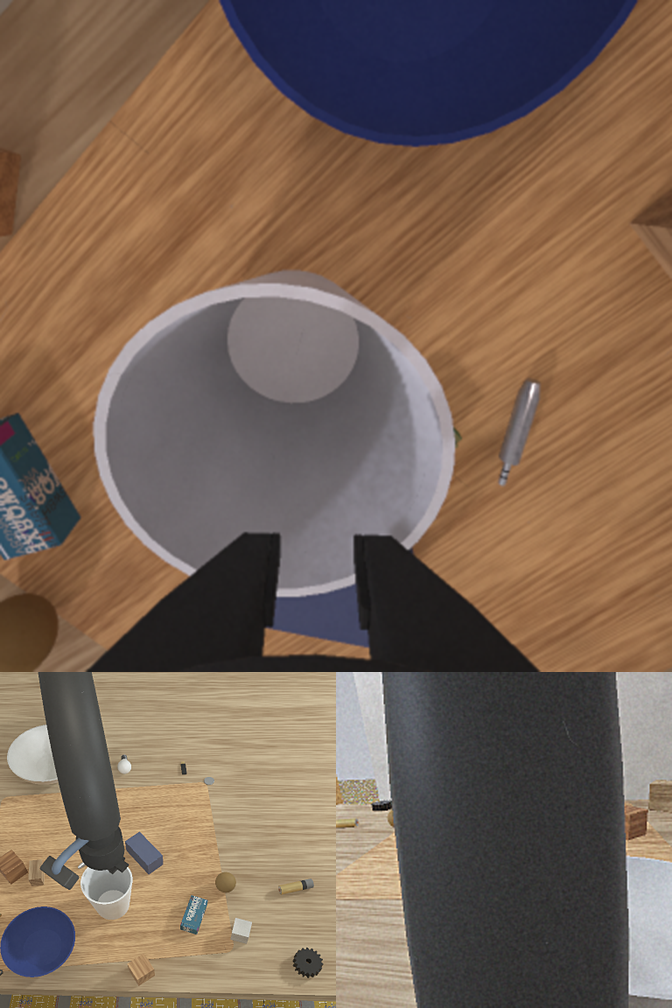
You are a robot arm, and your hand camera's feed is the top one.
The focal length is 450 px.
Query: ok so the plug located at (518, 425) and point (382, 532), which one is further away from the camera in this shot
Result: the plug located at (518, 425)
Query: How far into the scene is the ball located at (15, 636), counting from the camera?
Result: 21.2 cm
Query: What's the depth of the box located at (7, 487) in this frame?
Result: 19.6 cm
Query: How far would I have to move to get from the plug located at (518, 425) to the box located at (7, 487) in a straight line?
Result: 23.5 cm
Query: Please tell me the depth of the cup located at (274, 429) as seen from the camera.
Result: 18.7 cm
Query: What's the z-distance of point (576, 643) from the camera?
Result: 26.3 cm
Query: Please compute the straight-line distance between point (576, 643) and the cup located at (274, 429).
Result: 22.4 cm
